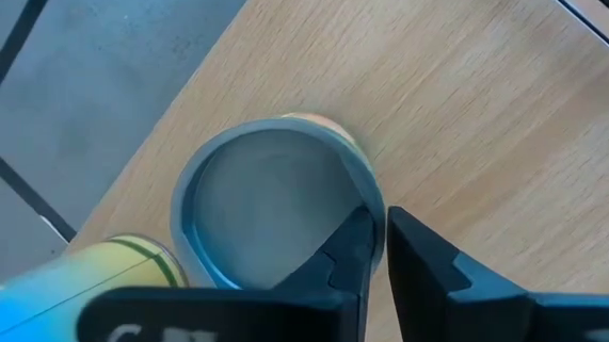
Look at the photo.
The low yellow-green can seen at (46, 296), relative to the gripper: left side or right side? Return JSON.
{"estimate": "left"}
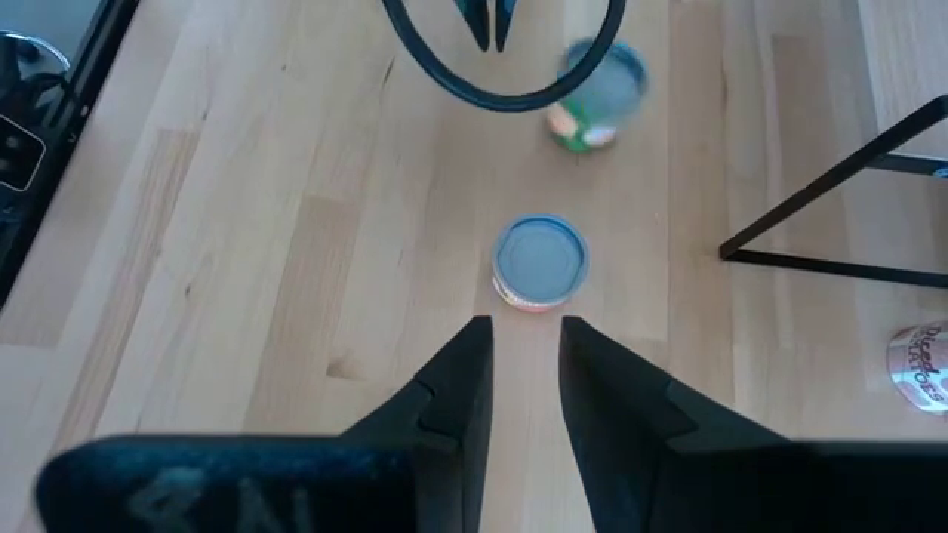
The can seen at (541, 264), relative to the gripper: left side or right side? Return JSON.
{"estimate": "right"}
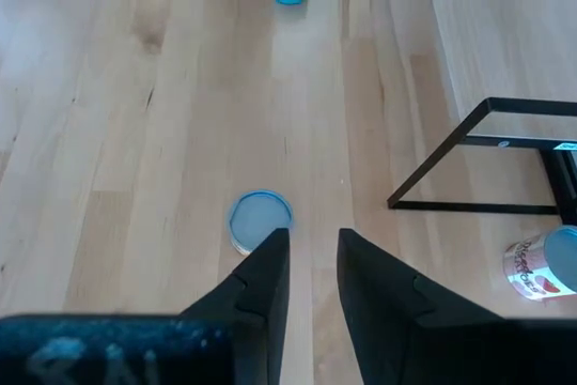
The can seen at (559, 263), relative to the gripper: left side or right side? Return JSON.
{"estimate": "right"}
